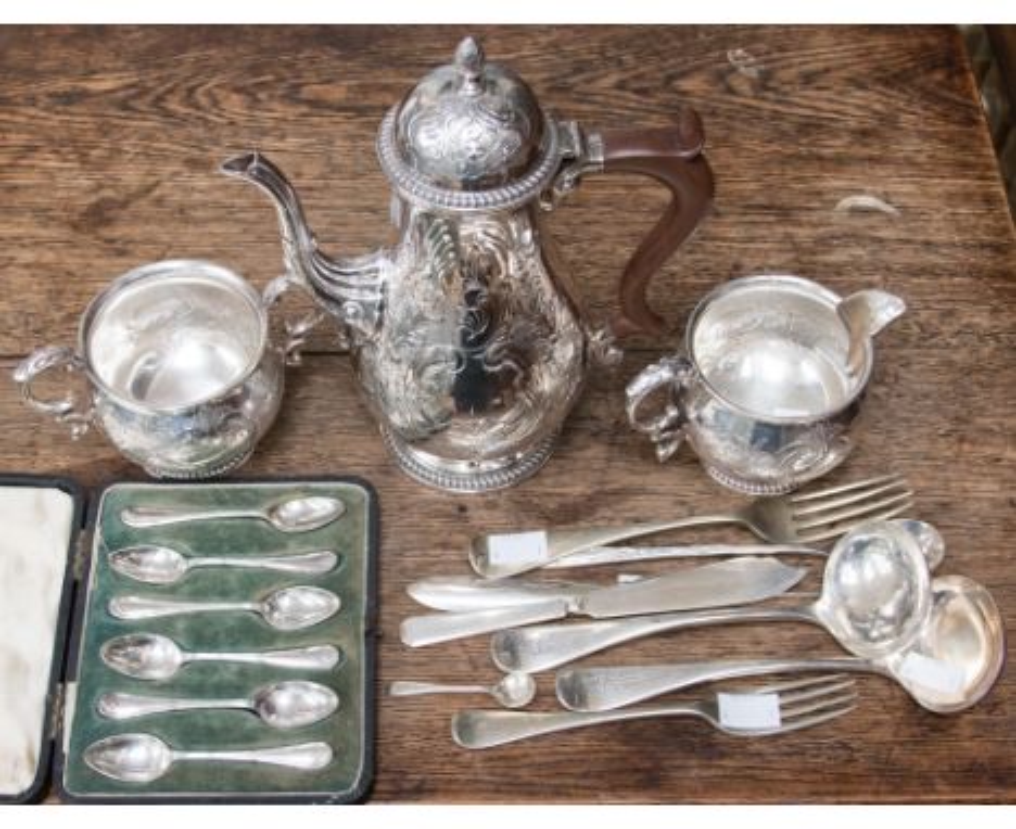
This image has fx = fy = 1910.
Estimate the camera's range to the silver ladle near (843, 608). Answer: 85.5 centimeters
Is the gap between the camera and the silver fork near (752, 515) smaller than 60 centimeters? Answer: no
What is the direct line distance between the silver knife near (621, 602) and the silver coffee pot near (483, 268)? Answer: 17.0 centimeters
